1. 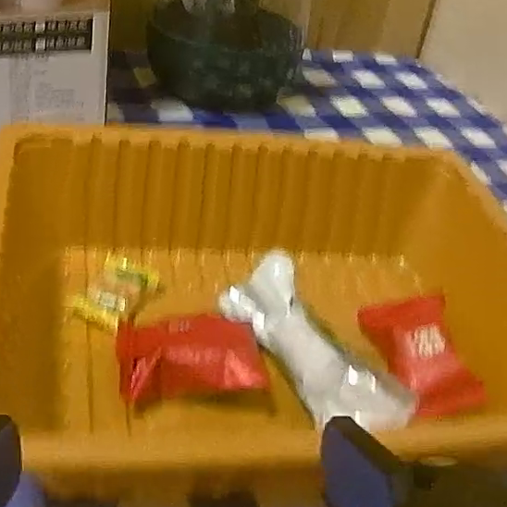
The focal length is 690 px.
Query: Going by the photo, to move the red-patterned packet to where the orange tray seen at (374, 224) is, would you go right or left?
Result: right
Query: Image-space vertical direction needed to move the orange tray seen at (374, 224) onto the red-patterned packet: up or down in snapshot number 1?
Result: down
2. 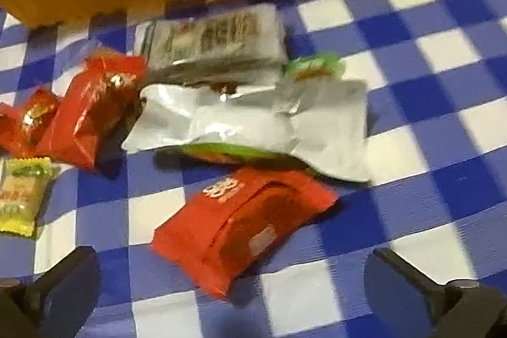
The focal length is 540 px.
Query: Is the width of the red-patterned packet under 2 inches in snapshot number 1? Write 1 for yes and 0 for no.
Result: 1
